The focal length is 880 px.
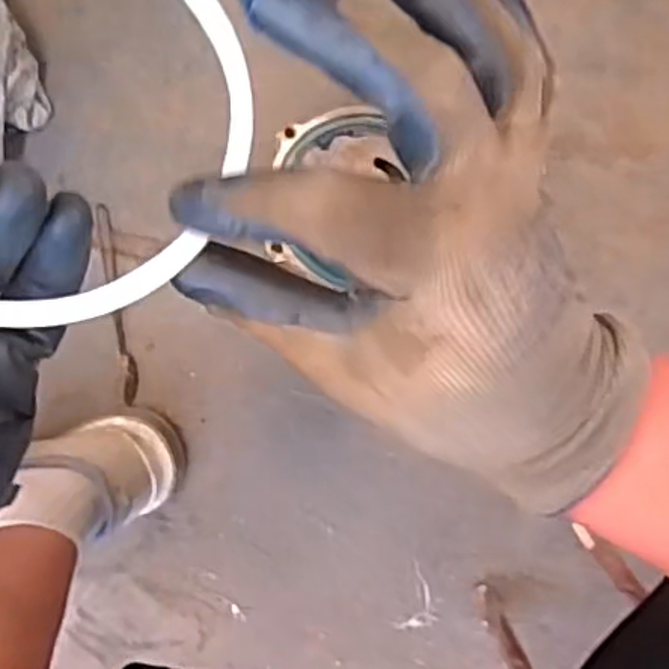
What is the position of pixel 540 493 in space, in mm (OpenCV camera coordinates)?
(65, 50, 304)

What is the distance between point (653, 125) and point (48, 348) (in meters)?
0.661

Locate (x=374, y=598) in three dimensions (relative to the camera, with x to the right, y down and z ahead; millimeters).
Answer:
(32, 240, 851)

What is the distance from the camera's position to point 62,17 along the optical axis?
0.775 metres

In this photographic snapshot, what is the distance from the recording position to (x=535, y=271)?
265 millimetres

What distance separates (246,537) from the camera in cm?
84.3

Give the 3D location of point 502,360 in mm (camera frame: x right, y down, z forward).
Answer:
(47, 6, 266)

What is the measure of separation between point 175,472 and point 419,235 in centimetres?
59.8

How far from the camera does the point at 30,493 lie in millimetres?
700

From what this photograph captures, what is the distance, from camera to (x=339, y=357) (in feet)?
0.923

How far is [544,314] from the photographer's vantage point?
27.1 centimetres

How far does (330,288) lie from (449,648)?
2.122 ft

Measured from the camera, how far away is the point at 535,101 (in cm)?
27.5

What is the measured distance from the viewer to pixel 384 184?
250 millimetres

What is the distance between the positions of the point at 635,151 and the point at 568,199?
7.3 centimetres

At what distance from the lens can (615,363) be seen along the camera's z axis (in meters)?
0.301
